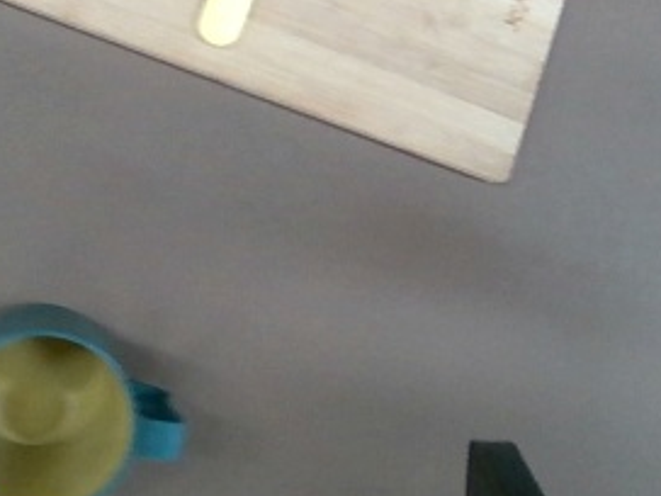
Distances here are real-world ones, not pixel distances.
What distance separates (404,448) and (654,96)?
261 millimetres

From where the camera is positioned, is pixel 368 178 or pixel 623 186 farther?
pixel 623 186

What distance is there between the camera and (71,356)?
475 mm

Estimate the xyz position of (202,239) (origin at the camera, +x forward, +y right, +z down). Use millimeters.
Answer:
(514, -70, -5)

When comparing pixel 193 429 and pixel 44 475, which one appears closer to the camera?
pixel 44 475

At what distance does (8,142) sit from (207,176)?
4.24 inches

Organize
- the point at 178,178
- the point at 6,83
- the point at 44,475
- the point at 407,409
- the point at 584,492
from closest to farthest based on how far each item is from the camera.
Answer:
the point at 44,475
the point at 6,83
the point at 178,178
the point at 407,409
the point at 584,492

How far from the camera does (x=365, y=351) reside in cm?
54.8

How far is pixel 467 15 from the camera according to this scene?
0.530 metres

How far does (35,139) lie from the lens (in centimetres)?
48.2

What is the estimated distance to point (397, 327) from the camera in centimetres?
55.2

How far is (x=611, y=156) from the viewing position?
1.913 feet

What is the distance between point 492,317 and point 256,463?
16.0 cm

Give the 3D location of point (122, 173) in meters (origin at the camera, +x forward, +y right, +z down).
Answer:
(0.498, -0.112, -0.040)

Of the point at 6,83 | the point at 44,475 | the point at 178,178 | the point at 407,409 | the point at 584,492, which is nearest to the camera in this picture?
the point at 44,475

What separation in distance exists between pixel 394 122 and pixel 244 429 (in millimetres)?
188

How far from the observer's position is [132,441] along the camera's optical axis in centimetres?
41.8

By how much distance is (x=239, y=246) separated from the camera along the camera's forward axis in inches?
20.49

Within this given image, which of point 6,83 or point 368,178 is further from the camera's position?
point 368,178

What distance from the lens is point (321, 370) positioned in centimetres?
54.1

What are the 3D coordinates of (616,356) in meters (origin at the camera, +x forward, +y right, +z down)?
(0.595, 0.170, 0.063)

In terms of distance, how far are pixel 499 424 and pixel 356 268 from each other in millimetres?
128

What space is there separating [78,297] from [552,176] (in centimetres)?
28.4
